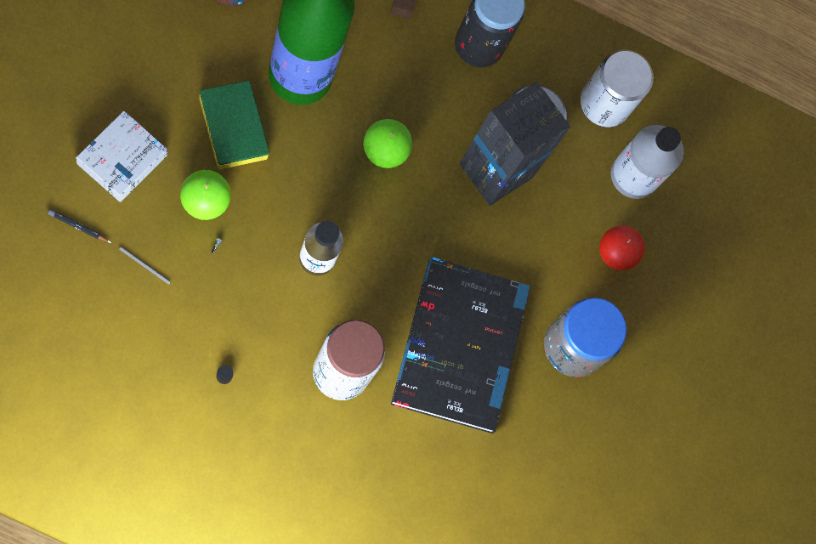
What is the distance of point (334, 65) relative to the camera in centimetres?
212.3

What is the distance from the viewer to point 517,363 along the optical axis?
2.171 metres

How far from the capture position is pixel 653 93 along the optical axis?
2.306 metres

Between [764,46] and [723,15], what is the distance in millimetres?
101

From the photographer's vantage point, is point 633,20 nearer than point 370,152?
No

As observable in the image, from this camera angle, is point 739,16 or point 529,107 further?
point 739,16

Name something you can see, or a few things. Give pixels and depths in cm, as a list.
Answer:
- jar [348, 359]: 197.8 cm
- bottle [647, 161]: 214.9 cm

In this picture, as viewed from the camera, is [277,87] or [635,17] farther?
[635,17]

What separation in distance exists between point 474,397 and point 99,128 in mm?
608

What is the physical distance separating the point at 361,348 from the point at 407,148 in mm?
324

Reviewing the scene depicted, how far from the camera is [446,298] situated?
2.159 meters

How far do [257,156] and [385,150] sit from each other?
0.555 ft

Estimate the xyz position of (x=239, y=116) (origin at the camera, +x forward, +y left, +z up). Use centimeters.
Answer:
(217.2, 22.4, 20.7)

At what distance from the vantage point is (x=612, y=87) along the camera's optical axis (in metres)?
2.176

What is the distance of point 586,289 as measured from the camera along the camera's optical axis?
2.214 metres

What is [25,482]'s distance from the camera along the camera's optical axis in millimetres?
2029

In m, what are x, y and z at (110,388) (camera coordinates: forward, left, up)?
(2.076, 0.378, -0.147)

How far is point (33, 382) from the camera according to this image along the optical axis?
206.3cm
